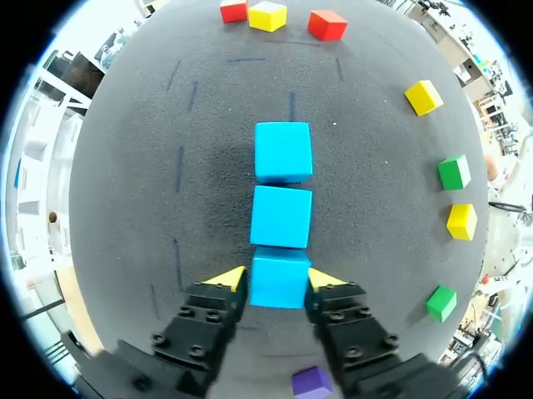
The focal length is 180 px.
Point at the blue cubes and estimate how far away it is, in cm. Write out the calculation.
Pixel: (283, 151)
Edge pixels: (254, 152), (311, 152)
Span in pixels = 311 − 254 = 57 px
Real span ≈ 3.0 cm
Distance = focal length × real span / span in pixels = 180 × 3.0 / 57 = 9.5 cm
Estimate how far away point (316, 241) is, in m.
0.116
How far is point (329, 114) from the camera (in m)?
0.119
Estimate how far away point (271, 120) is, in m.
0.118
